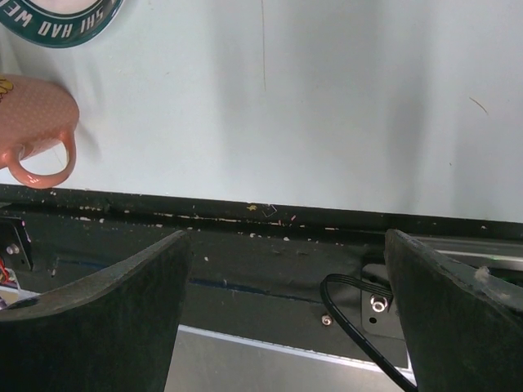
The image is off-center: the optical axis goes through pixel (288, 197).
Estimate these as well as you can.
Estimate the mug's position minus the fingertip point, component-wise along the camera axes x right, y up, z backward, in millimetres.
(-214, 81, -116)
